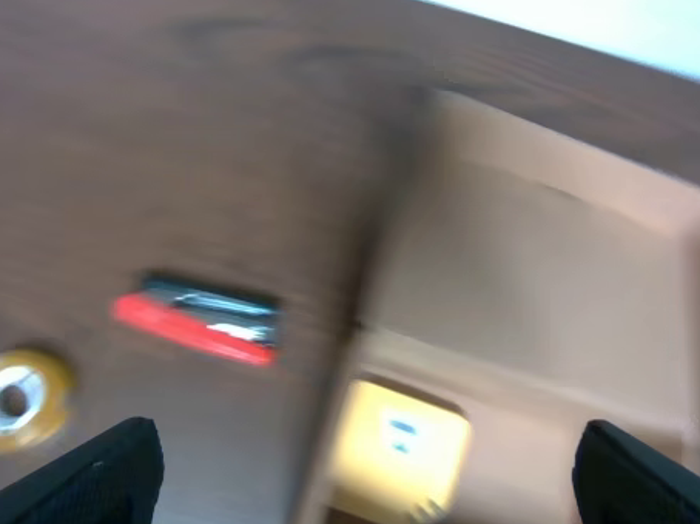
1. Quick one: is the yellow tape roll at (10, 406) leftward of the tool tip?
yes
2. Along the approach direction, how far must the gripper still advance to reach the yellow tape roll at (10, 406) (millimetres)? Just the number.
162
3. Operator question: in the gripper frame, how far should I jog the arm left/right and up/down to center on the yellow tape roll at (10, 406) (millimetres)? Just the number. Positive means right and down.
(-215, 135)
